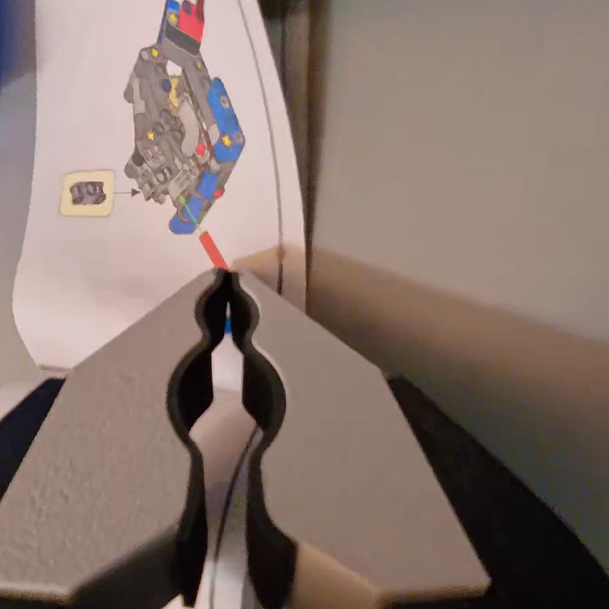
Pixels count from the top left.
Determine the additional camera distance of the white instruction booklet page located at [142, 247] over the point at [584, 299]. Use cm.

4.4

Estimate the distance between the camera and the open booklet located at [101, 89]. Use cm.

17.5

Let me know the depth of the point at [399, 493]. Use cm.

7.8

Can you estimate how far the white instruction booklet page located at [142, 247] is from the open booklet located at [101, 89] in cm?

5.5

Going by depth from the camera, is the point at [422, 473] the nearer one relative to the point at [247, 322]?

Yes.

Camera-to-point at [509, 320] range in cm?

12.6

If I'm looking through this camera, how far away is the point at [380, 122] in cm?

13.9

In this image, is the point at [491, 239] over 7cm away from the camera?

Yes.

